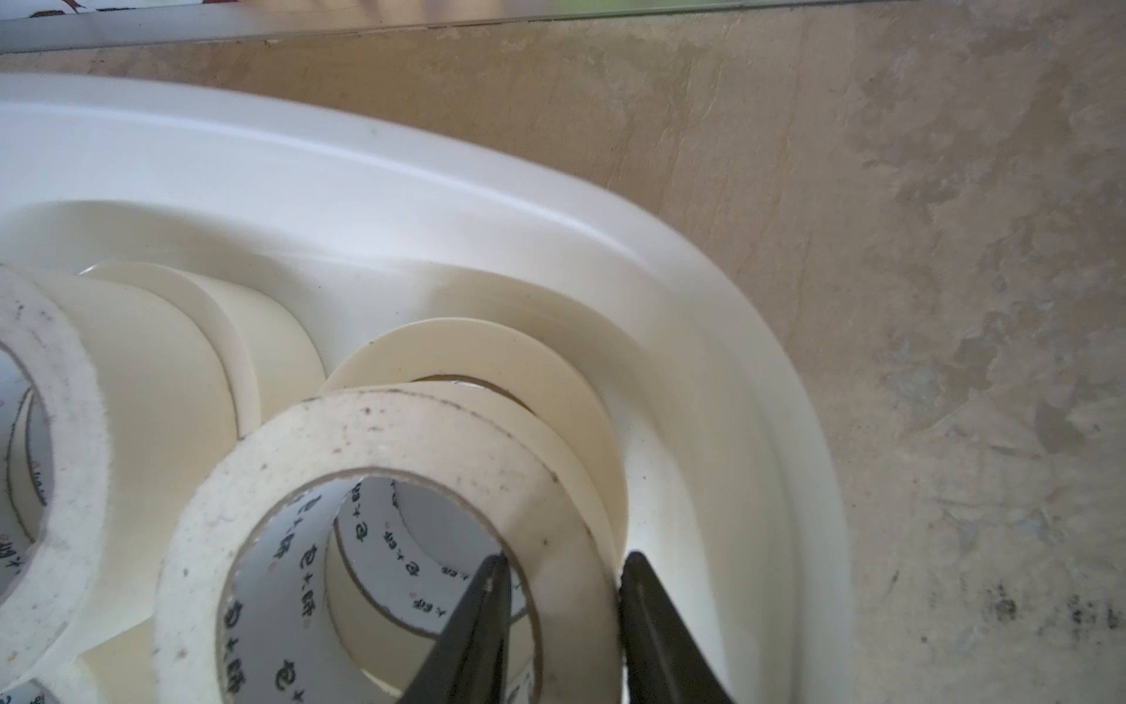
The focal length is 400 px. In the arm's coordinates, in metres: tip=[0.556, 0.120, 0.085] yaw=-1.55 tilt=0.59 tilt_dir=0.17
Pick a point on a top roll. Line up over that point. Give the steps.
Top roll: pixel (397, 427)
Going straight down, the gripper lands at: (562, 576)
Gap right in the image ≈ -0.039 m
Gap up in the image ≈ 0.033 m
Image right, in the arm's axes = (cos(yaw), sin(yaw)) = (cos(-1.55), sin(-1.55)) = (0.021, -1.000)
Image up, in the arm's axes = (-sin(yaw), cos(yaw)) = (1.000, 0.021)
Move = gap right * image right + gap up * image up = -0.039 * (0.021, -1.000) + 0.033 * (1.000, 0.021) = (0.032, 0.040) m
Goal = tip + move = (0.556, 0.120) + (0.032, 0.040) = (0.588, 0.160) m
Distance to move = sqrt(0.032^2 + 0.040^2) = 0.051 m
Lined up before the move (within 0.02 m)? 0.051 >= 0.02, so no
